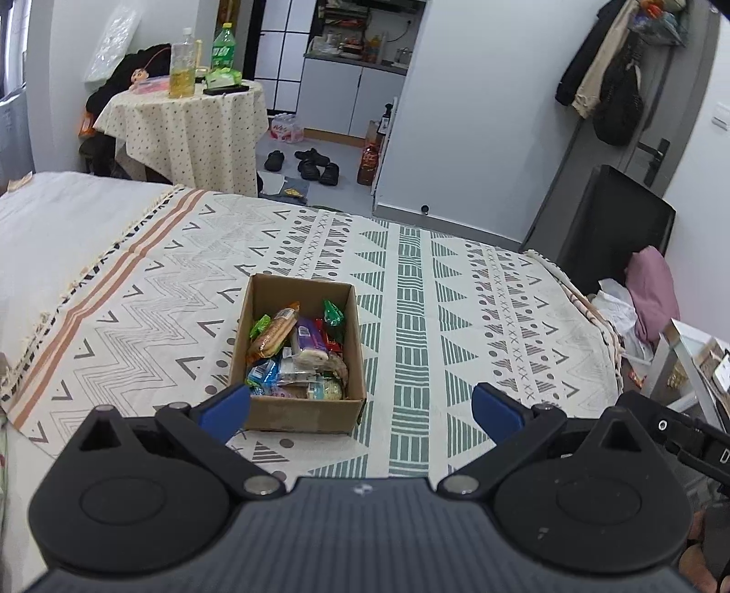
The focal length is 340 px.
(1) How far from the camera would you say the open cardboard box at (304, 413) is (millimetres)?
Solution: 365
(2) Is the patterned bedspread at (456, 329) more than 960 millimeters from where the picture was taken?
Solution: No
(3) In the actual world, the black chair at (598, 228) is how far from the patterned bedspread at (456, 329) (millimetres)?
Solution: 572
(4) is the spot at pixel (553, 170) further away than 3000 millimeters from cam
Solution: No
(5) How much distance separates the camera from the spot at pixel (591, 126) (millimetres)?
Solution: 1240
(6) Work out which of the round table at (192, 123) and the spot at pixel (636, 369) is closer to the camera.
Solution: spot at pixel (636, 369)
